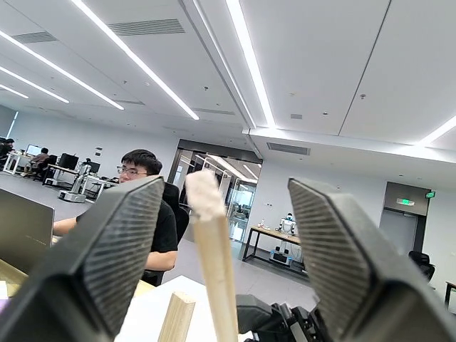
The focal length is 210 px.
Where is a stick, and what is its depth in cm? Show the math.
Position in the image: (174, 328)
Opposite edges: (165, 316), (189, 323)
Apparent span = √((189 − 165)² + (323 − 316)²) = 25 px
Real span ≈ 3.5 cm
Distance = focal length × real span / apparent span = 210 × 3.5 / 25 = 29.4 cm
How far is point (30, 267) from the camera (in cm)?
65.5
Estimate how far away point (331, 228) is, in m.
0.06
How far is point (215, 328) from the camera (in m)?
0.10
